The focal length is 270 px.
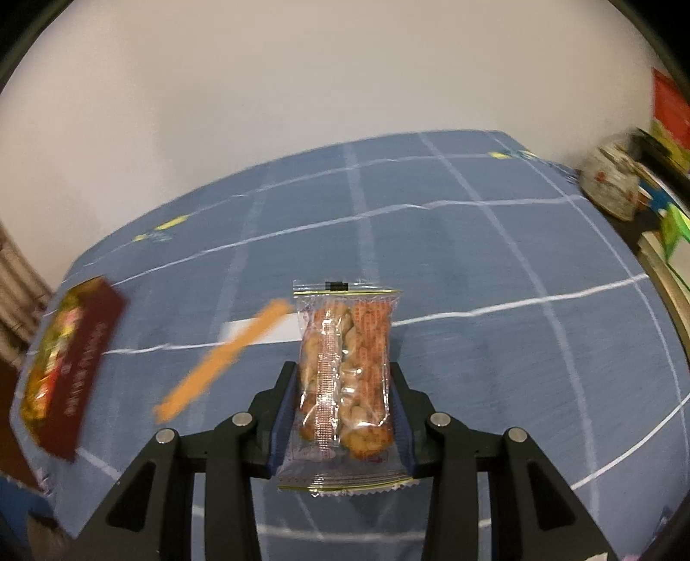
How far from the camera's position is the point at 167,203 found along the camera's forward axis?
0.46 metres

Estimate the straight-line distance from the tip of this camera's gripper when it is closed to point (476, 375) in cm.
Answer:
7.7

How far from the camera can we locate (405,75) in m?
0.30

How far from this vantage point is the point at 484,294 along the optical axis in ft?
0.54

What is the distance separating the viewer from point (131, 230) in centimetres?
43.6

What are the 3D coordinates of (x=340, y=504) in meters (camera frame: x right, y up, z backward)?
(0.000, -0.104, -0.105)

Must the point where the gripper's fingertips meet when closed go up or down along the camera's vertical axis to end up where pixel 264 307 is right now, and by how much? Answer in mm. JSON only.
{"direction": "up", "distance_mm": 29}

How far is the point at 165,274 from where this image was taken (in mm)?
273

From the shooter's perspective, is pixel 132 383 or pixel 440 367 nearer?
pixel 440 367

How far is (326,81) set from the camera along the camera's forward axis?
1.019 feet

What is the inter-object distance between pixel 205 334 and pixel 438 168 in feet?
1.02

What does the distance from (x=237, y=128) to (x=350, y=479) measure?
0.49 metres

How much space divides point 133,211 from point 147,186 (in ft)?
0.29

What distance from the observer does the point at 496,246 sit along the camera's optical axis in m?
0.19

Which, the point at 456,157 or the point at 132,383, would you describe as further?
the point at 456,157

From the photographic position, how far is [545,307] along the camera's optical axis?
0.472 feet

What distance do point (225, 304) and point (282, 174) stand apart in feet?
0.80

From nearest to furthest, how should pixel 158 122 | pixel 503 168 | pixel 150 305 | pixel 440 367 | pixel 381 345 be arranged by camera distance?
pixel 381 345 < pixel 440 367 < pixel 150 305 < pixel 503 168 < pixel 158 122

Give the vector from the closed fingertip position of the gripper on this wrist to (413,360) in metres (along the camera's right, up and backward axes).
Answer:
(0.042, 0.001, -0.019)

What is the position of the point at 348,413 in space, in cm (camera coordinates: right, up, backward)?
(0.3, -4.3, -9.3)

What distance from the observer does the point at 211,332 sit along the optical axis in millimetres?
196

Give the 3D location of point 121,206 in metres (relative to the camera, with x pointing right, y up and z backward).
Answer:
(-0.523, 0.219, -0.444)

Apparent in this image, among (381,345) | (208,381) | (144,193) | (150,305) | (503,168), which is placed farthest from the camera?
(144,193)

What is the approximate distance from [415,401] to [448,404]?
58mm

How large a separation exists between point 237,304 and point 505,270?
0.21 metres

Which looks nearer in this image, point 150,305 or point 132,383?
point 132,383

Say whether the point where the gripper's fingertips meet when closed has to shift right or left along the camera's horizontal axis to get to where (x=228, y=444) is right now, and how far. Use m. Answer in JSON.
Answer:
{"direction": "left", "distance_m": 0.032}
